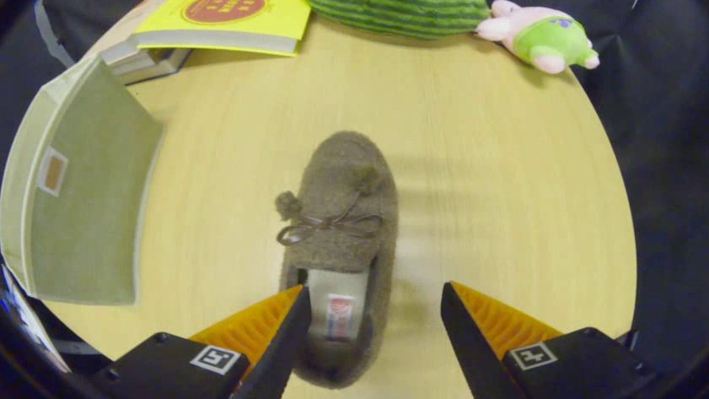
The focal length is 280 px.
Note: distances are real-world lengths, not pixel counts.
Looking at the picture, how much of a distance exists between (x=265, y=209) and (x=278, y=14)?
1.124ft

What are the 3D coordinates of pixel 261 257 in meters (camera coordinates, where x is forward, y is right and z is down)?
(0.259, -0.093, 0.066)

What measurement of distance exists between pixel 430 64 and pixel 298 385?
484 mm

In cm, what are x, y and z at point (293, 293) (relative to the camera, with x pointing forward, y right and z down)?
(14.3, -3.4, 6.0)

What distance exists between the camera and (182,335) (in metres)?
0.228

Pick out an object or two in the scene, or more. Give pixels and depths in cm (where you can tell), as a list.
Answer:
- yellow book (229, 18): 29.1 cm
- pale wood-grain counter (499, 195): 27.4 cm
- fuzzy grey-brown slipper (341, 245)
- pink plush toy (541, 36): 26.4 cm
- grey book (141, 56)
- sage-green cloth storage box (77, 195)

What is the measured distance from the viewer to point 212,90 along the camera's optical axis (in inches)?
13.19

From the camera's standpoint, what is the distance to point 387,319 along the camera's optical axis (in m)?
0.235

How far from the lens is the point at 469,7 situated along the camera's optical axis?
0.271 meters

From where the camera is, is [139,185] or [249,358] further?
[139,185]

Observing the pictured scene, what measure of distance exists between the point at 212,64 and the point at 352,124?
0.917ft

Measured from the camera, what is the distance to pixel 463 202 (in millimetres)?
272

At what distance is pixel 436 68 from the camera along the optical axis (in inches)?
13.33

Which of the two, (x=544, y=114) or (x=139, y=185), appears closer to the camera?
(x=139, y=185)

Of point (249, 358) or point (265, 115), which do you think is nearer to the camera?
point (249, 358)

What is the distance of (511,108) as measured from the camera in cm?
31.5

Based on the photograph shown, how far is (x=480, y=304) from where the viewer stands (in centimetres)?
11.8

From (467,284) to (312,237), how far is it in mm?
164
